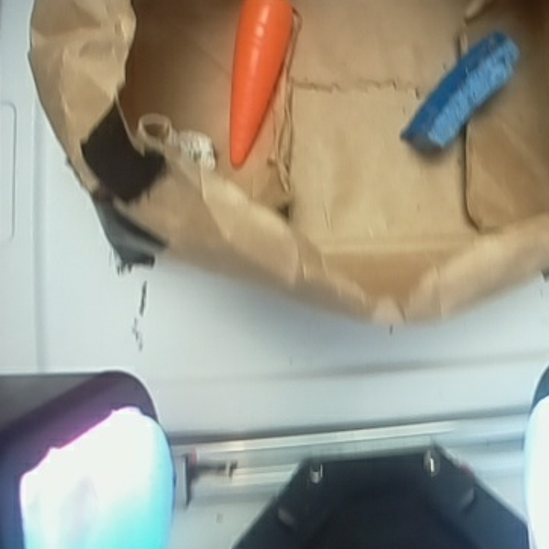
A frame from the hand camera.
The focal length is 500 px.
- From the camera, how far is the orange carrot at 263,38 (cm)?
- approx. 26.7 centimetres
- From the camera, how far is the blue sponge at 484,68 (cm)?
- approx. 26.1 centimetres
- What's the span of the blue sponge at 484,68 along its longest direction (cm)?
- approx. 7.5 centimetres
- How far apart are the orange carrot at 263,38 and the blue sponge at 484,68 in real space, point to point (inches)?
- approx. 4.7 inches
